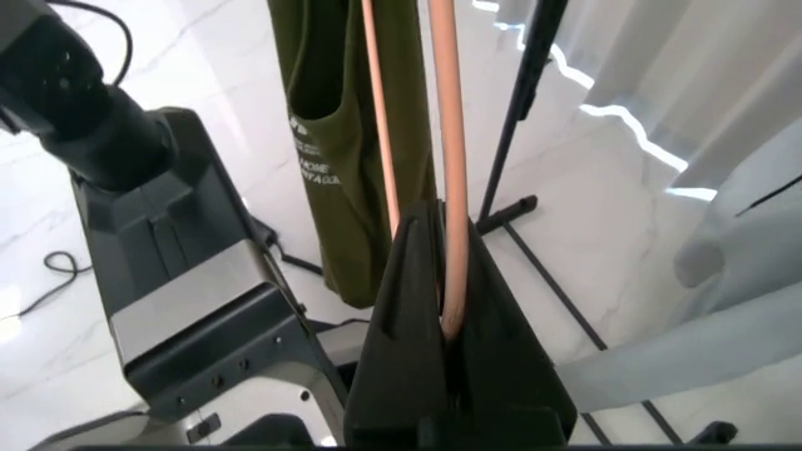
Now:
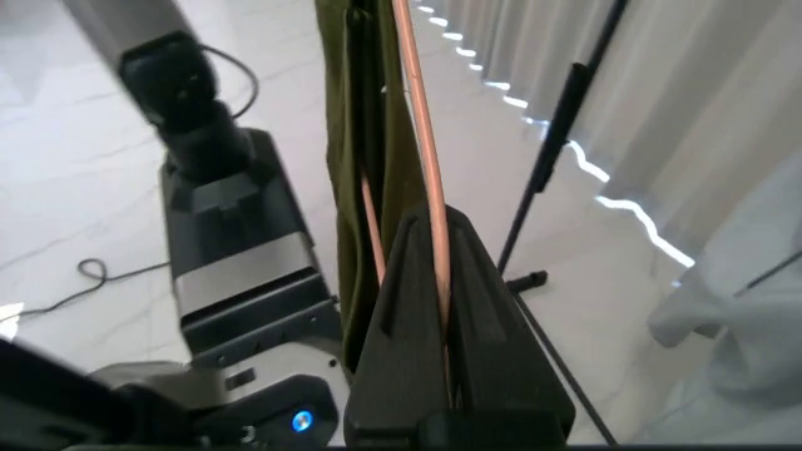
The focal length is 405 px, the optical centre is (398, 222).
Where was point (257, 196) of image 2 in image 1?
[191, 197]
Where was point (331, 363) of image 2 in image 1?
[303, 396]
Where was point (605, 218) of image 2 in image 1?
[592, 128]
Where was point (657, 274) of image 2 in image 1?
[649, 182]
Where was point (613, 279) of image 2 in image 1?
[604, 194]
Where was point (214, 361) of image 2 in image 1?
[174, 406]
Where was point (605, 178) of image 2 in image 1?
[589, 83]
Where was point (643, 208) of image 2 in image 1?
[631, 112]
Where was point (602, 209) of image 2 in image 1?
[588, 119]
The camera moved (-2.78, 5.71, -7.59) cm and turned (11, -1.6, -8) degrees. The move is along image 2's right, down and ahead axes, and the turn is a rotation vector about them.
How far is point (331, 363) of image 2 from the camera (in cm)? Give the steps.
In image 1: (303, 396)
Lens distortion: small
Corrected for the turn = (303, 396) rotated by (-11, 1.6, 8) degrees = (274, 479)
Disparity in y = 479 - 363 = 116 px
Pixels from centre = 479 - 222 = 257 px
Depth = (focal length * move down - pixels from centre * move ahead) / disparity = (405 * 5.71 - 257 * (-7.59)) / 116 = (2312.55 - (-1950.63)) / 116 = 4263.18 / 116 = 36.8 cm
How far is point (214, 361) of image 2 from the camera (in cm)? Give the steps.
In image 1: (174, 406)
Lens distortion: small
Corrected for the turn = (174, 406) rotated by (-11, 1.6, 8) degrees = (135, 468)
Disparity in y = 468 - 361 = 107 px
Pixels from centre = 468 - 222 = 246 px
Depth = (focal length * move down - pixels from centre * move ahead) / disparity = (405 * 5.71 - 246 * (-7.59)) / 107 = (2312.55 - (-1867.14)) / 107 = 4179.69 / 107 = 39.1 cm
